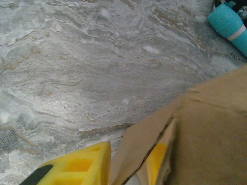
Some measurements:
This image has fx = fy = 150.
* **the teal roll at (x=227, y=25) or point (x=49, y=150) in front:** Point (x=49, y=150).
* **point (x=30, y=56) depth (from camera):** 24 cm.
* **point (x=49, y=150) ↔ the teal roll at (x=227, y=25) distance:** 40 cm.
